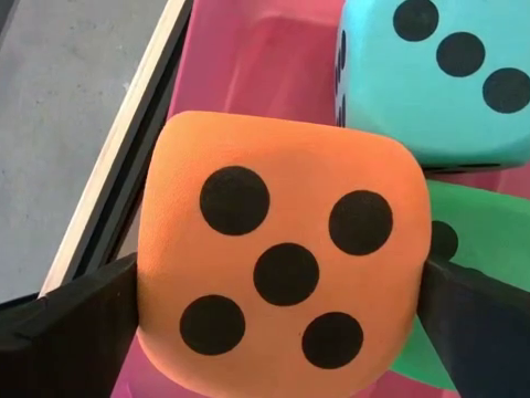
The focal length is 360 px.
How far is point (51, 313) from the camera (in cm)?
6.7
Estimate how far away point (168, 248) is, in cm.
9.3
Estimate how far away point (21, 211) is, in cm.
118.3
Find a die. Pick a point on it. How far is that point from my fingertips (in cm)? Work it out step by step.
Where the fingertips would meet: at (280, 264), depth ≈ 11.0 cm
Die: at (284, 231), depth ≈ 9.4 cm
Forward = object depth - fingertip depth = 9.4 - 11.0 = -1.6 cm
Right of the fingertips ≈ 0.0 cm
Down from the fingertips ≈ -1.1 cm
Straight-line distance = √(forward² + right² + down²) = √((-1.6)² + 0.0² + (-1.1)²) = 1.9 cm
